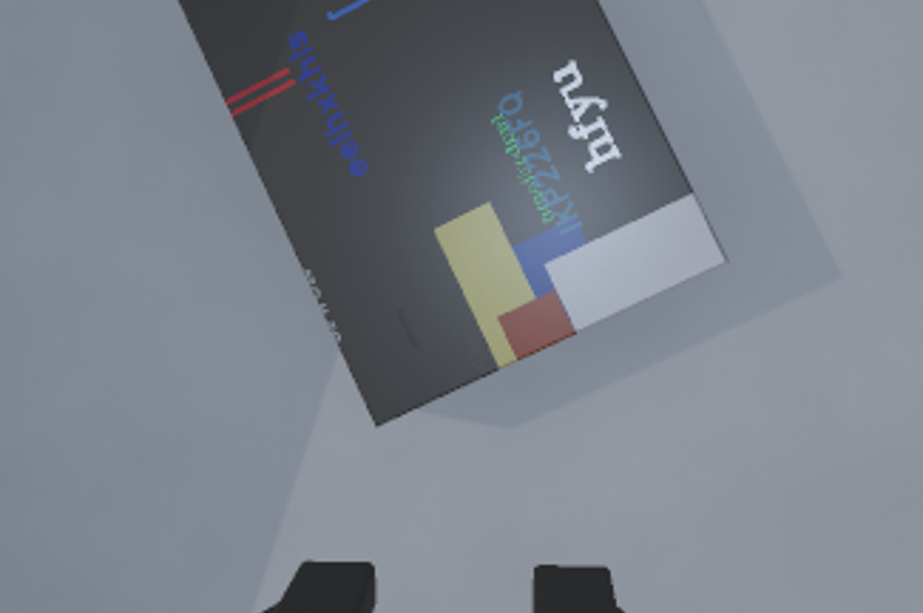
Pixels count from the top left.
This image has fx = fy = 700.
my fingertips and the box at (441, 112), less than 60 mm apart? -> nope
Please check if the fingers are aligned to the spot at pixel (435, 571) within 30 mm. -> nope
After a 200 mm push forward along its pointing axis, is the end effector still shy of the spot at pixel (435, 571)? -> nope
